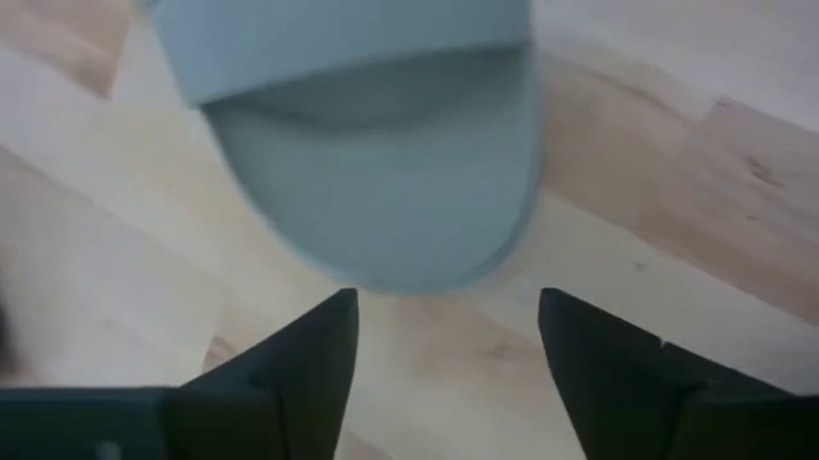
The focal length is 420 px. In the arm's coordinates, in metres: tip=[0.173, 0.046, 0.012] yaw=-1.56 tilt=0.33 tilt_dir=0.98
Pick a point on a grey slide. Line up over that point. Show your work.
Grey slide: pixel (365, 97)
Where the gripper would land: (464, 281)
Error right in the image ≈ -0.029 m
Error up in the image ≈ 0.054 m
Image right, in the arm's axes = (cos(yaw), sin(yaw)) = (cos(-1.56), sin(-1.56)) = (0.011, -1.000)
Image up, in the arm's axes = (-sin(yaw), cos(yaw)) = (1.000, 0.011)
Move = error right × image right + error up × image up = -0.029 × (0.011, -1.000) + 0.054 × (1.000, 0.011) = (0.054, 0.030) m
New position = tip + move = (0.173, 0.046) + (0.054, 0.030) = (0.227, 0.076) m
Distance to move = √(0.054² + 0.030²) = 0.062 m
Lined up already (within 0.02 m)? 0.062 ≥ 0.02, so no
